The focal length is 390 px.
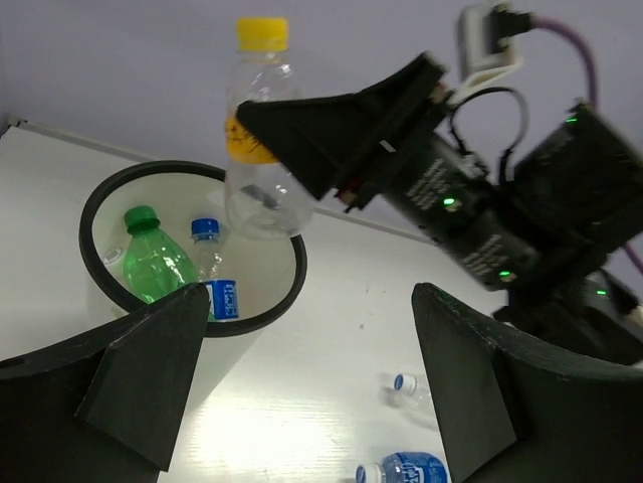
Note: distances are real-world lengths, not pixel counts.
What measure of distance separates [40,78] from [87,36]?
0.371ft

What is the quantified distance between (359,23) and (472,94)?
46.8 centimetres

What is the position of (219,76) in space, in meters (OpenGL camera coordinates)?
(-0.177, 0.287, -0.661)

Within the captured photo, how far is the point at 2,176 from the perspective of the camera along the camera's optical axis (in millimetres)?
561

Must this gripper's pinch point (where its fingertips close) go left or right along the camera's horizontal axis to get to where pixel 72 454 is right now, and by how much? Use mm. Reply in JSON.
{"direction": "left", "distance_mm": 41}

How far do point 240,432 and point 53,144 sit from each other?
0.55 m

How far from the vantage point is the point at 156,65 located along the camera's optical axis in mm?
634

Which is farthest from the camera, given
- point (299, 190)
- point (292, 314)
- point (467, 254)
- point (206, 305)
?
point (292, 314)

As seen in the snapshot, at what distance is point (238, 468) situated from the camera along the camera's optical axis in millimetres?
460

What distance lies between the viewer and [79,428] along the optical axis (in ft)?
0.24

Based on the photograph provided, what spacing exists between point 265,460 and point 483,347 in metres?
0.47

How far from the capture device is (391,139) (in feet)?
0.74

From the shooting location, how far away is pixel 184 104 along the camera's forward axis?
68.8 cm

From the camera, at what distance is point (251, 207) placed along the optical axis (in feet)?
0.89

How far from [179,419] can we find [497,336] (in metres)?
0.10

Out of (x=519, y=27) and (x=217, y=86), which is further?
(x=217, y=86)

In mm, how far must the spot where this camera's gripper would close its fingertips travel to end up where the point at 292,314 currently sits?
504

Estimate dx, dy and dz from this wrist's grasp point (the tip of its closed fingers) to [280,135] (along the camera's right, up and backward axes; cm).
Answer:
(-2.1, 8.5, -9.1)

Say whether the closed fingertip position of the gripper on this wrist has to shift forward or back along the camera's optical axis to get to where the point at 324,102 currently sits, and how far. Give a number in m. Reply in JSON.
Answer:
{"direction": "forward", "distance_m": 0.076}

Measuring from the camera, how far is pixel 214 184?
0.41 m

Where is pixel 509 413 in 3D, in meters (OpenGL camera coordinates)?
(0.035, -0.031, -0.073)

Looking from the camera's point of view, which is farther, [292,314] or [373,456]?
[292,314]

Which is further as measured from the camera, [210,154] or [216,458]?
[210,154]

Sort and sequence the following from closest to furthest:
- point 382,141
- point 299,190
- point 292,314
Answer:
point 382,141 < point 299,190 < point 292,314

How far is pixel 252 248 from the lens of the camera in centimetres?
42.2

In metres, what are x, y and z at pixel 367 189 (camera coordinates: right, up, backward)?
(0.026, 0.034, -0.235)

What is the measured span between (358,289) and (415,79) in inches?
22.51
